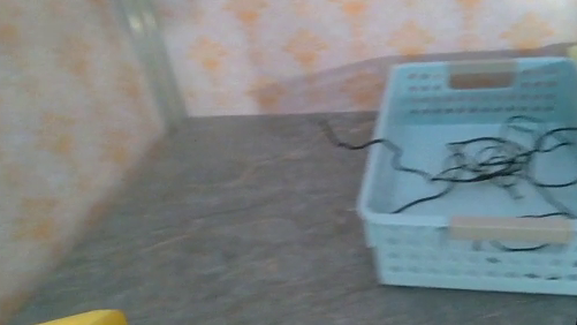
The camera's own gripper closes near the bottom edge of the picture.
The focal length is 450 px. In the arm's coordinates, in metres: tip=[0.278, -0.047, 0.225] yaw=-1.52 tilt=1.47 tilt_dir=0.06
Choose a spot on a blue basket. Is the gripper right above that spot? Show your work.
Blue basket: at (513, 256)
Spot straight below the gripper: below the image
Offset right in the image ≈ 0.099 m
Offset up in the image ≈ 0.177 m
Image right, in the arm's axes = (cos(yaw), sin(yaw)) = (cos(-1.52), sin(-1.52)) = (0.051, -0.999)
Image up, in the arm's axes = (-sin(yaw), cos(yaw)) = (0.999, 0.051)
Move = offset right × image right + offset up × image up = 0.099 × (0.051, -0.999) + 0.177 × (0.999, 0.051) = (0.182, -0.090) m
New position = tip + move = (0.278, -0.047) + (0.182, -0.090) = (0.460, -0.137) m
Length of the move = √(0.182² + (-0.090)²) = 0.203 m
Lined up (within 0.02 m)? 0.203 ≥ 0.02, so no
